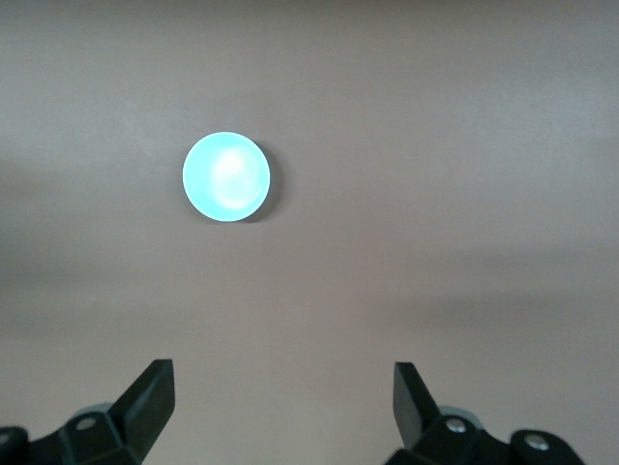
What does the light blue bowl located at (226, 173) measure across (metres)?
0.119 metres
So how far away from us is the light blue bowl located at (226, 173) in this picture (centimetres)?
53.8 centimetres
